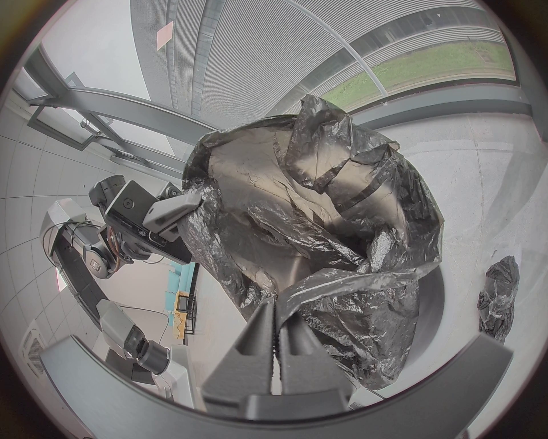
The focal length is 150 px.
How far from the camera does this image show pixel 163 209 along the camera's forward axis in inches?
4.26

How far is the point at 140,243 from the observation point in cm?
12.1

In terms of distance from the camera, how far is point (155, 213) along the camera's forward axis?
0.366 ft

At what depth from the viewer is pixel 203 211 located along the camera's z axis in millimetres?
113

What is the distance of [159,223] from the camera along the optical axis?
11.3 cm

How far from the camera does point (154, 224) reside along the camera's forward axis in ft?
0.373

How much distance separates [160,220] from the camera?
0.110m
